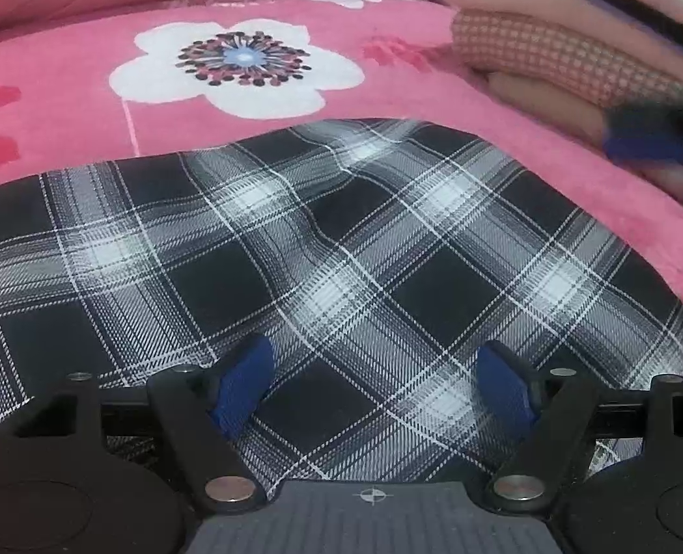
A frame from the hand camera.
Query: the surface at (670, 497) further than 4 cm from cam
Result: yep
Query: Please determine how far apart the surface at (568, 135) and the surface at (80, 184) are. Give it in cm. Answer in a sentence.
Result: In the real scene, the surface at (568, 135) and the surface at (80, 184) are separated by 46.0 cm, point to point.
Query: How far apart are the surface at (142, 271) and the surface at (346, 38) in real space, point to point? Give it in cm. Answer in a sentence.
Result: The estimated distance from the surface at (346, 38) to the surface at (142, 271) is 46.6 cm.
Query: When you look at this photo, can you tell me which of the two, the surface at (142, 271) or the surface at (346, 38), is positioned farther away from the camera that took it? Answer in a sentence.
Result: Of the surface at (142, 271) and the surface at (346, 38), the more remote from the camera is the surface at (346, 38).
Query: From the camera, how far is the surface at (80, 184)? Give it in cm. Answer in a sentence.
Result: The photo places the surface at (80, 184) at a depth of 17.1 cm.
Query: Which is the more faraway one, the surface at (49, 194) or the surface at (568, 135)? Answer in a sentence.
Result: Of the pair the surface at (49, 194) and the surface at (568, 135), the one farther out is the surface at (568, 135).
